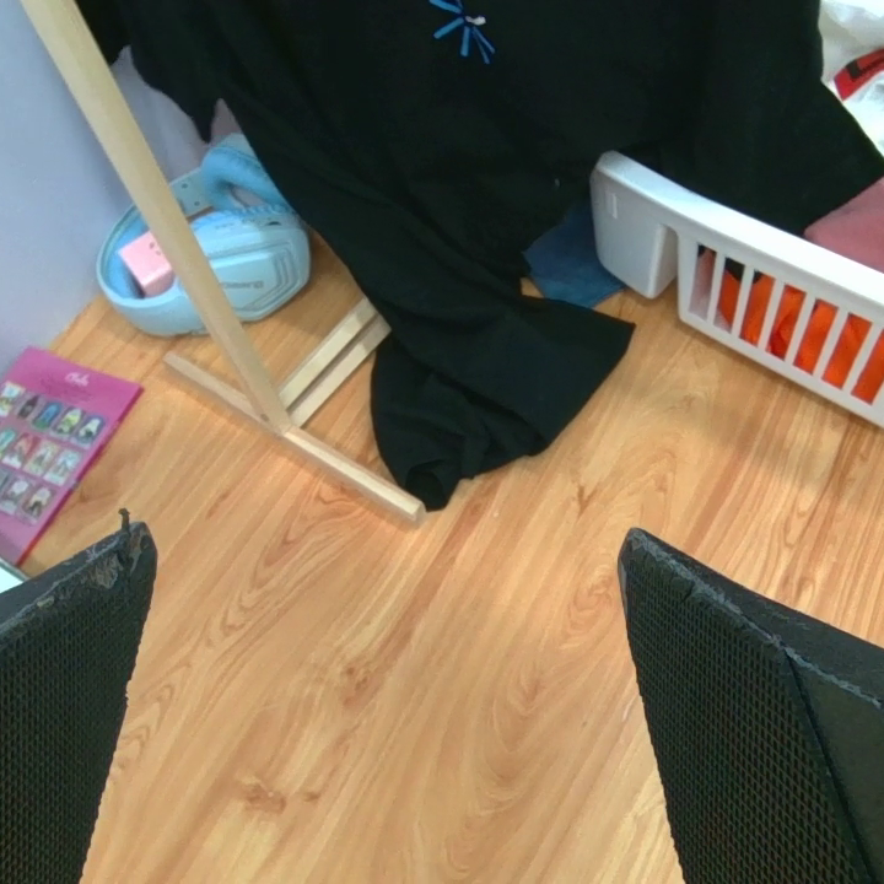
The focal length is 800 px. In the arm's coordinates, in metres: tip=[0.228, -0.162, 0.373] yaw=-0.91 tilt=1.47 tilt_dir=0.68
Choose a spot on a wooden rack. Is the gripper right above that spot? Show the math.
Wooden rack: at (276, 407)
Where the gripper would land: (533, 842)
Gap right in the image ~ -0.155 m
Gap up in the image ~ 0.285 m
Image right, in the arm's axes = (cos(yaw), sin(yaw)) = (cos(-0.91), sin(-0.91)) = (0.614, -0.790)
Image up, in the arm's axes = (-sin(yaw), cos(yaw)) = (0.790, 0.614)
Move = gap right * image right + gap up * image up = -0.155 * (0.614, -0.790) + 0.285 * (0.790, 0.614) = (0.130, 0.297) m
Goal = tip + move = (0.228, -0.162) + (0.130, 0.297) = (0.358, 0.135) m
Distance to move = sqrt(0.130**2 + 0.297**2) = 0.324 m
Lined up (within 0.02 m)? 0.324 >= 0.02, so no
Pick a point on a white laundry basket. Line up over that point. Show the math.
White laundry basket: at (872, 339)
Where the gripper would land: (533, 842)
Gap right in the image ~ 0.229 m
Gap up in the image ~ 0.250 m
Image right, in the arm's axes = (cos(yaw), sin(yaw)) = (cos(-0.91), sin(-0.91)) = (0.614, -0.790)
Image up, in the arm's axes = (-sin(yaw), cos(yaw)) = (0.790, 0.614)
Move = gap right * image right + gap up * image up = 0.229 * (0.614, -0.790) + 0.250 * (0.790, 0.614) = (0.338, -0.027) m
Goal = tip + move = (0.228, -0.162) + (0.338, -0.027) = (0.566, -0.189) m
Distance to move = sqrt(0.338**2 + (-0.027)**2) = 0.339 m
Lined up already (within 0.02 m)? 0.339 >= 0.02, so no
